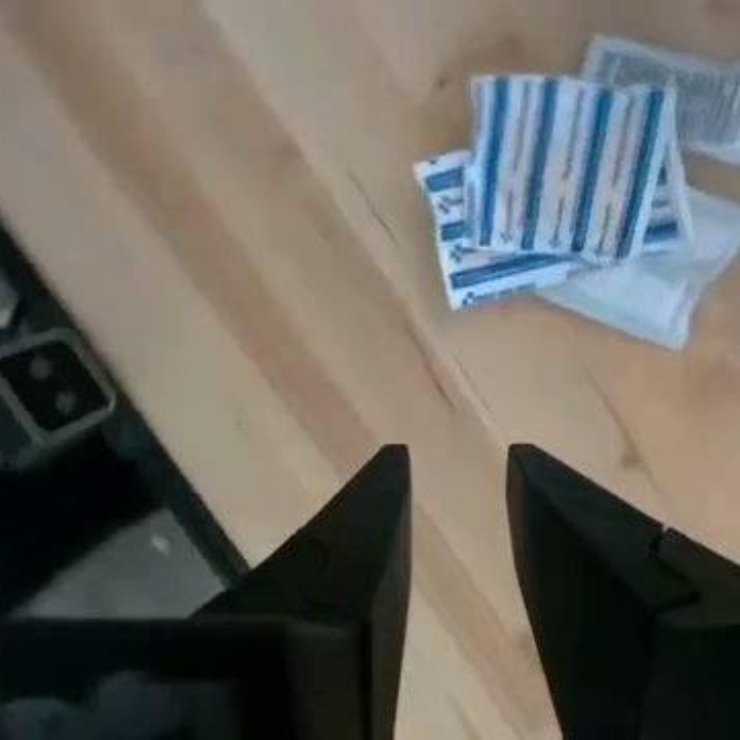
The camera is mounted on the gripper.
**With left and right reversed by mistake, which of the blue-striped packet at pixel (570, 134) or the white packet at pixel (730, 93) would be picked as 'the one on the right'?
(1) the white packet
(2) the blue-striped packet**
2

**If I put my fingers on the right side of the blue-striped packet at pixel (570, 134), from the camera's view, are they between the blue-striped packet at pixel (570, 134) and the white packet at pixel (730, 93)?
(1) yes
(2) no**
1

